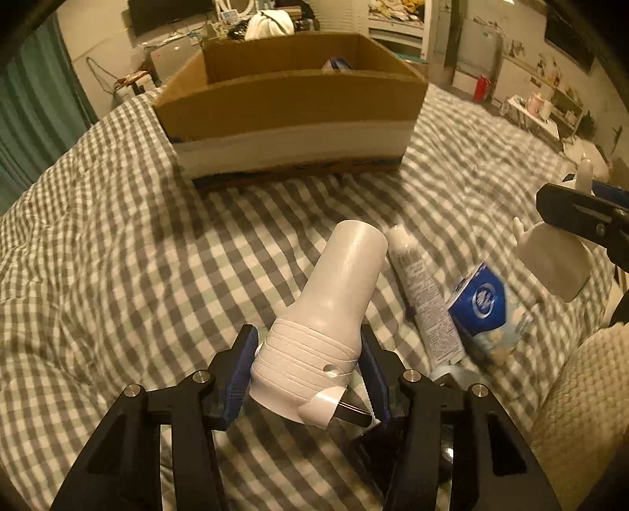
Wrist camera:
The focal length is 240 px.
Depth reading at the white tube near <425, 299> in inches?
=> 6.1
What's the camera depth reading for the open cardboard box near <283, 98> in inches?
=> 5.6
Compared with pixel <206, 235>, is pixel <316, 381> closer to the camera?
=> yes
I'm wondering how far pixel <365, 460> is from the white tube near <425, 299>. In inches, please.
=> 4.6
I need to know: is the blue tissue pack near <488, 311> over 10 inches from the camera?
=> no
